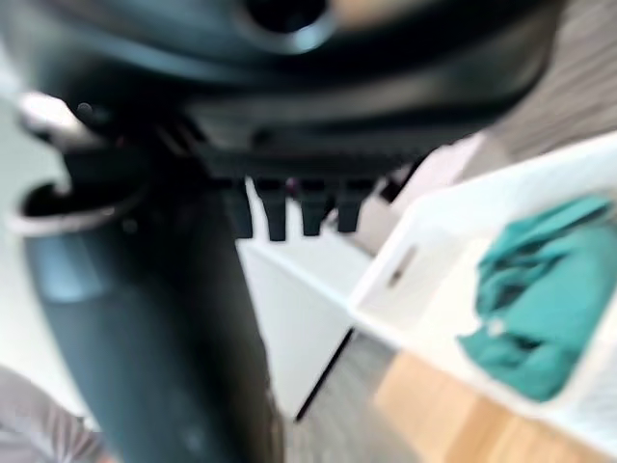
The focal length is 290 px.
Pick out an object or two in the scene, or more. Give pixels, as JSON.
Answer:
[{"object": "teal garment", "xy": [530, 309]}]

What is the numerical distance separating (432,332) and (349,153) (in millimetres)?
484

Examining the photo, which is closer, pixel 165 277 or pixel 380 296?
pixel 165 277

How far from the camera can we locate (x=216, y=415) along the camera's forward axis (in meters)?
0.074

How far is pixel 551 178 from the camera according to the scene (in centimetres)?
36.2

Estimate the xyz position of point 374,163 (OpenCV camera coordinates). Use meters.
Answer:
(0.017, -0.020, 0.073)

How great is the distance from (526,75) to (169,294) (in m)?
0.082

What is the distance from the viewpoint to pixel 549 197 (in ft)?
1.266

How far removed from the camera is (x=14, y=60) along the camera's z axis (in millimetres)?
47

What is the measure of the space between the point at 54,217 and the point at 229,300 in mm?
42

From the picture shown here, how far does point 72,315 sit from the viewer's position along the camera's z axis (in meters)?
0.060

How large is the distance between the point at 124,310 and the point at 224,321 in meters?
0.023

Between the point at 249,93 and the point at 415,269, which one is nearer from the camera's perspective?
the point at 249,93

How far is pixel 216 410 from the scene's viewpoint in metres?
0.074

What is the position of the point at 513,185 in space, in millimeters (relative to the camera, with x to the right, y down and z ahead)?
(290, -78, 409)

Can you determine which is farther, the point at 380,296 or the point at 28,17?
the point at 380,296

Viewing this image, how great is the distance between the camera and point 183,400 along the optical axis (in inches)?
2.77

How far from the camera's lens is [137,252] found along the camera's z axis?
6.0 cm
